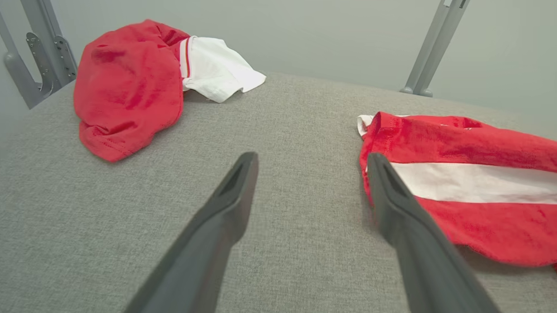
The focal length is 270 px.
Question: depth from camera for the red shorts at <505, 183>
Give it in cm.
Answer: 21.0 cm, roughly.

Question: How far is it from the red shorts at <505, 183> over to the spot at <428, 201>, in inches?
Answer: It comes to 2.6 in.

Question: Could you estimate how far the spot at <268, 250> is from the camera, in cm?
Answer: Looks like 20.6 cm.

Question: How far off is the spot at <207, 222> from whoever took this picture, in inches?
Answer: Looks like 3.0 in.

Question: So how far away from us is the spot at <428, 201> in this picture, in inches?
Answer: The depth is 8.8 in.

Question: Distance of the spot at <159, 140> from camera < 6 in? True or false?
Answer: False

